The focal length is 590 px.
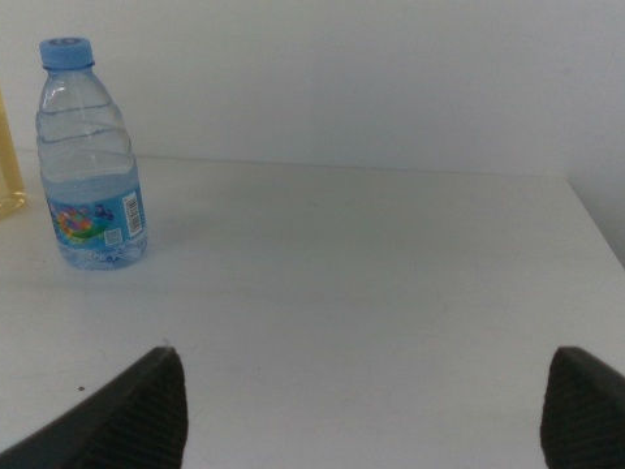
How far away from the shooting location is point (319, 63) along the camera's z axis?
0.581 metres

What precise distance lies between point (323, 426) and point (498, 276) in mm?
205

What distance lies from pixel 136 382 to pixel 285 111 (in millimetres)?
531

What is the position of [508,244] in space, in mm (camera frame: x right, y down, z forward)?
(167, 8, 499)

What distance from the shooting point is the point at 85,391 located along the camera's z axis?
339 mm

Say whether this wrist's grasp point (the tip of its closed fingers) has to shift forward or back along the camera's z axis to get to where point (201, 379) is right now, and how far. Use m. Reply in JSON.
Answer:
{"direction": "forward", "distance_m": 0.231}

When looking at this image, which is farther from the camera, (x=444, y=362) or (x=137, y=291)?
(x=137, y=291)

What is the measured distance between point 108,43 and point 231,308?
0.329 meters

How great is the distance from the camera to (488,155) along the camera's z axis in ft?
2.022

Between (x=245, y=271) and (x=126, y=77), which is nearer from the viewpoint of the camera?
(x=245, y=271)

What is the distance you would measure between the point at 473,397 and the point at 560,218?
272 millimetres

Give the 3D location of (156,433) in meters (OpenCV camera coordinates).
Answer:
(-0.027, 0.034, 0.102)

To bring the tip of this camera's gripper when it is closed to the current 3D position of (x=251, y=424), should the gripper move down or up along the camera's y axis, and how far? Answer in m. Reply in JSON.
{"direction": "down", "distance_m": 0.070}

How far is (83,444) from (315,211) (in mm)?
467

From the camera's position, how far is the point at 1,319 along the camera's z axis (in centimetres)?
39.6

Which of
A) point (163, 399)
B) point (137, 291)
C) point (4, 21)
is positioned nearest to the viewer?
point (163, 399)

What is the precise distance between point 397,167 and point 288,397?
353 millimetres

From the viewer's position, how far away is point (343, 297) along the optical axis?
1.396 feet

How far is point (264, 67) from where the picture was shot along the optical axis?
586mm

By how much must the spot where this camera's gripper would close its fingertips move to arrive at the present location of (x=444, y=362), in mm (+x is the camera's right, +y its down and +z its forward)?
(72, 47, 246)

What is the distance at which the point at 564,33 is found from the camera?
0.551 m

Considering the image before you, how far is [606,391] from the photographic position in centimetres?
9.5

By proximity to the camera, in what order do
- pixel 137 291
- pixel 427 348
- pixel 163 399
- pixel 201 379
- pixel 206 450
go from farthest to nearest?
1. pixel 137 291
2. pixel 427 348
3. pixel 201 379
4. pixel 206 450
5. pixel 163 399

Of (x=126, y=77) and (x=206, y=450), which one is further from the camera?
(x=126, y=77)

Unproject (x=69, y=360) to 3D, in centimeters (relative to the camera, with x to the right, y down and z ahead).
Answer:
(-14.8, 7.6, 36.3)

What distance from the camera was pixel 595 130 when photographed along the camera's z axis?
59.5 centimetres

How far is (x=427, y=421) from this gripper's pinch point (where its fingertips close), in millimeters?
221
